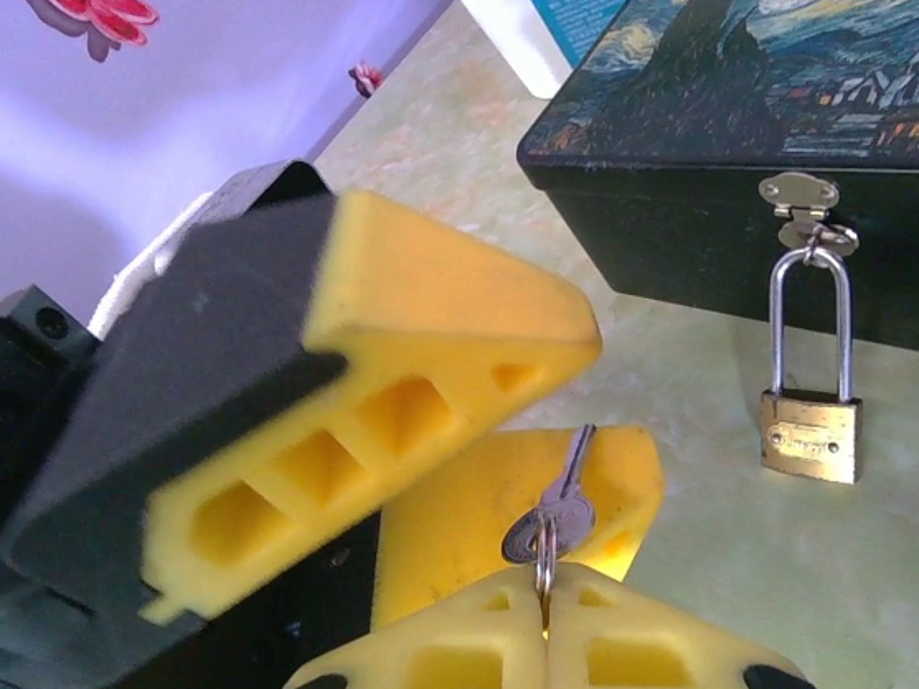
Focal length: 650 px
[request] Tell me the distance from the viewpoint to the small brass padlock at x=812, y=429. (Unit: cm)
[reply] 19.8 centimeters
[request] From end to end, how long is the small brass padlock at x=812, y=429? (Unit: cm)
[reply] 7.2 centimeters
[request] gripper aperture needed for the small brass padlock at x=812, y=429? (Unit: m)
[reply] 0.023 meters
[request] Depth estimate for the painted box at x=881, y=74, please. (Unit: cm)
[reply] 17.8 centimeters
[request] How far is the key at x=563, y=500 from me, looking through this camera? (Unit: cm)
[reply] 10.6 centimeters
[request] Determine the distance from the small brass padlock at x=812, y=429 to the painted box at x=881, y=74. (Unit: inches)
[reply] 4.1 inches
